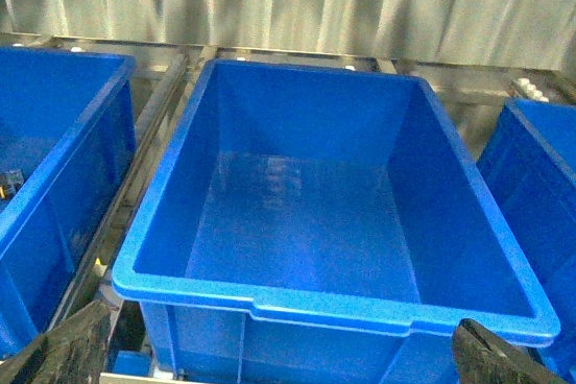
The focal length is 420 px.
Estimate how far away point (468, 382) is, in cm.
9.2
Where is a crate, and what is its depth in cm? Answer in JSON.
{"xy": [317, 236], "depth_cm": 62.9}
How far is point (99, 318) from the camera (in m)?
0.097
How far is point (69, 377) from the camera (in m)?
0.079
